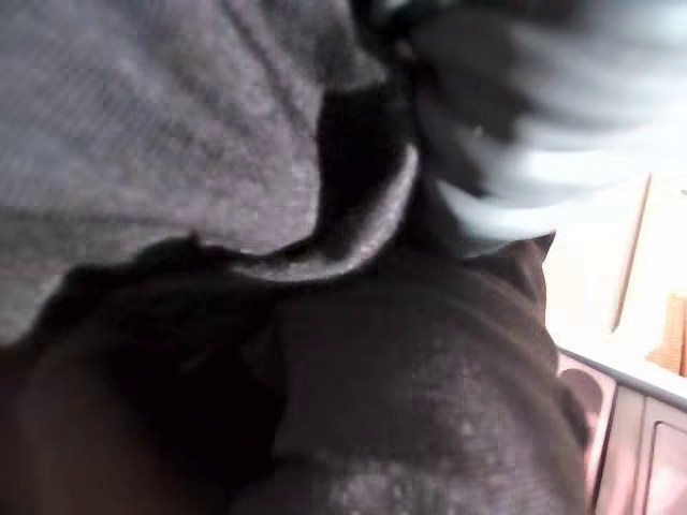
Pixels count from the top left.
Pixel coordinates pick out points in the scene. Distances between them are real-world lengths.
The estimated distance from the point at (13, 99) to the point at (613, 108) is 126 millimetres.
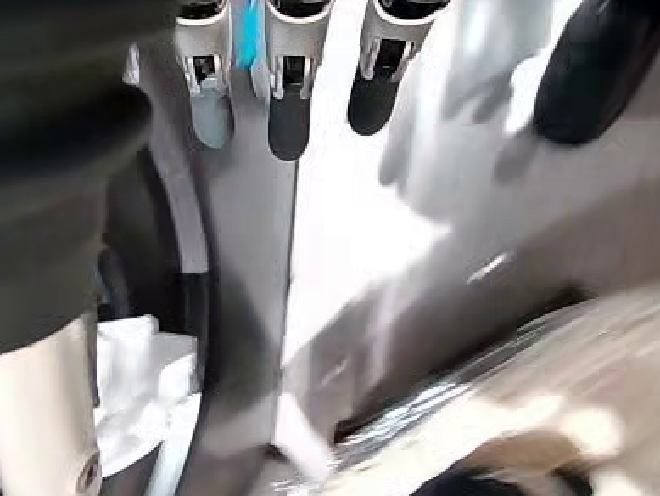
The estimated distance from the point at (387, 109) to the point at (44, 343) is 142 millimetres.
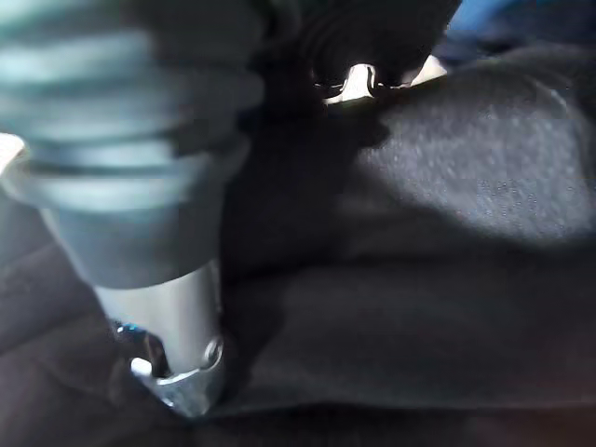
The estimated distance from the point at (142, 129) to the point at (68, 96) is 18 millimetres.
